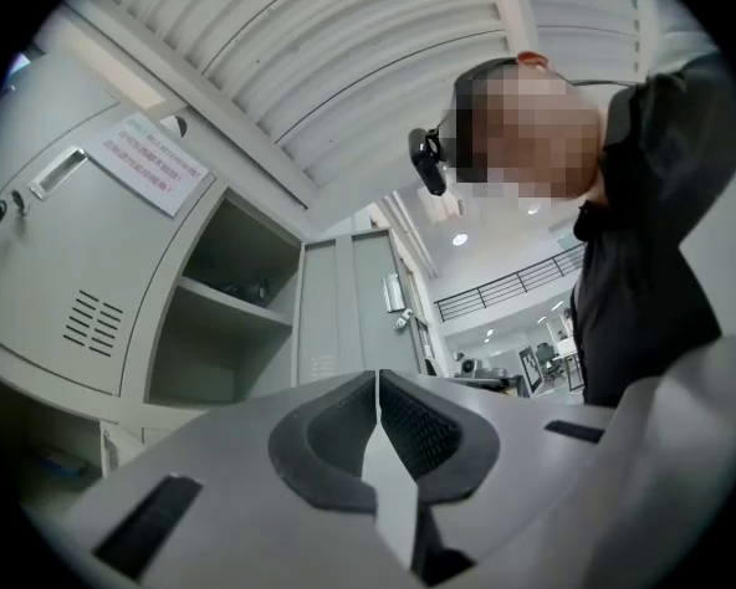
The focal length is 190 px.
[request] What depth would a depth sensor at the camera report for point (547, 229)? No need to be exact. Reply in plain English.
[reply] Point (547, 229) lies at roughly 461 cm from the camera.
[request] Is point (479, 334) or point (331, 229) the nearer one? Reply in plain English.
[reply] Of point (479, 334) and point (331, 229), the one in front from the camera's view is point (331, 229).
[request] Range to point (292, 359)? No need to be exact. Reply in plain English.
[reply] Measured from the camera, point (292, 359) is 37 cm away.
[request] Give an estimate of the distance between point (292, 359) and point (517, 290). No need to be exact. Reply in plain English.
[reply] distance from point (292, 359) to point (517, 290) is roughly 699 cm
